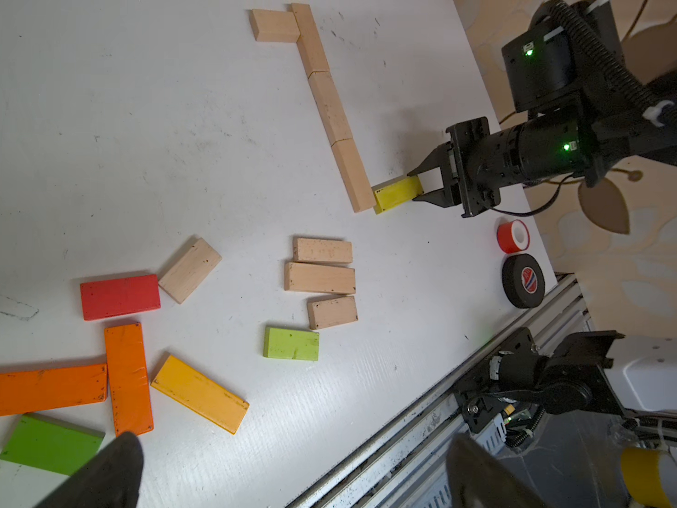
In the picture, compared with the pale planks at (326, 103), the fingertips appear lower.
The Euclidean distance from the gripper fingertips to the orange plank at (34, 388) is 25 cm.
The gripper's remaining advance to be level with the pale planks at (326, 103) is 39 cm.
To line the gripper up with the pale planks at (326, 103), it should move 4 cm right and 9 cm up.
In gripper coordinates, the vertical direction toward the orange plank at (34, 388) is down.
